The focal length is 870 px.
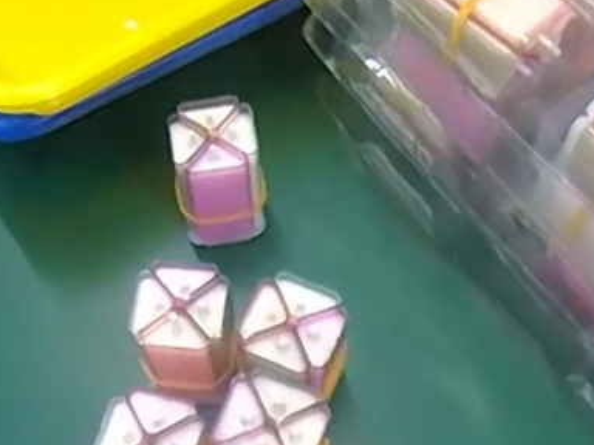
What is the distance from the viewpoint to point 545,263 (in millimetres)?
365

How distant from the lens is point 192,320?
30.6cm

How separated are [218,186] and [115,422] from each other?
0.350ft

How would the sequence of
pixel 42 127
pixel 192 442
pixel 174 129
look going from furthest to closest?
pixel 42 127 > pixel 174 129 > pixel 192 442

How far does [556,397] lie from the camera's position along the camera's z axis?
1.181 feet

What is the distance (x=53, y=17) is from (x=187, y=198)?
38.4 centimetres

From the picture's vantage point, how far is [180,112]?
0.347 metres

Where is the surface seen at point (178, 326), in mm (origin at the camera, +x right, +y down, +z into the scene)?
(-42, 37, 303)

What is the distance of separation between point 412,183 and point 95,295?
0.532ft

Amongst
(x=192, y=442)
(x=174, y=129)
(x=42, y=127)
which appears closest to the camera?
(x=192, y=442)

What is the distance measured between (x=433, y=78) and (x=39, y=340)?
0.221 meters

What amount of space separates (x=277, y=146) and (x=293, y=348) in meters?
0.163

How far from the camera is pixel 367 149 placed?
408 mm

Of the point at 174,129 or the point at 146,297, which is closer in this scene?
the point at 146,297

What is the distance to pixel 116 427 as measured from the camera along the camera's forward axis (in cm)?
28.0

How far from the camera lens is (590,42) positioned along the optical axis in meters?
0.350

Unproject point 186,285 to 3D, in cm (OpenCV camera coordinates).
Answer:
(-4.0, 2.3, 30.8)

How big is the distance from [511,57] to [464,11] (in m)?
0.023

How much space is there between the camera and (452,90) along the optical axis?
37.3cm

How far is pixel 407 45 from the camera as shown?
37.0 cm

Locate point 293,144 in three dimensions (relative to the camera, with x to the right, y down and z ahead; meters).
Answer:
(-0.002, -0.039, 0.438)
